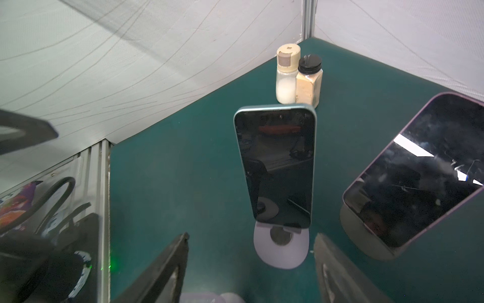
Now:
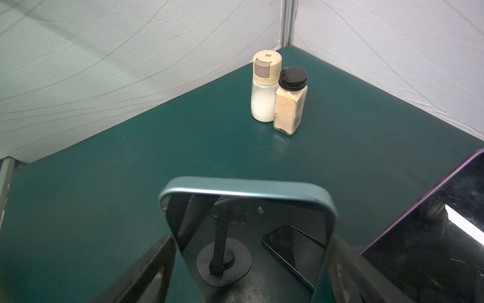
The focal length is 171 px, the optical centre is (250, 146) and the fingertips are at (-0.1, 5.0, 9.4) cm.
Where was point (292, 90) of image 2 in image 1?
[309, 73]
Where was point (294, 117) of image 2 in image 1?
[311, 97]
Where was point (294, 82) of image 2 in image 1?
[310, 67]
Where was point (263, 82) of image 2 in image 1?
[285, 70]
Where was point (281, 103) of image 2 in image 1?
[301, 86]
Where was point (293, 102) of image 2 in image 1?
[310, 84]
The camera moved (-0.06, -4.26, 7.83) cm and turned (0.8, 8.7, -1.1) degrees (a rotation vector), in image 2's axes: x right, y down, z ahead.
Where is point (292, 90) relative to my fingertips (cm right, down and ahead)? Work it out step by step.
Same point in image 1: (309, 73)
Lens distortion: small, but non-square pixels can throw off triangulation
Depth by eye: about 25.8 cm
Right of the camera: about 6.3 cm
Down from the camera: about -7.9 cm
Offset = (right, down, depth) - fingertips = (6.3, -7.9, 25.8) - (-0.1, 5.0, 9.4) = (6.4, -12.9, 16.4) cm
Between the fingers? no
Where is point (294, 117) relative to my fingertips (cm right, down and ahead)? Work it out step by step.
Same point in image 1: (311, 97)
Lens distortion: small, but non-square pixels can throw off triangulation
Depth by eye: about 29.2 cm
Right of the camera: about 7.4 cm
Down from the camera: about -4.5 cm
Offset = (right, down, depth) - fingertips = (7.4, -4.5, 29.2) - (-0.1, 5.0, 9.4) = (7.5, -9.5, 19.8) cm
Between the fingers? no
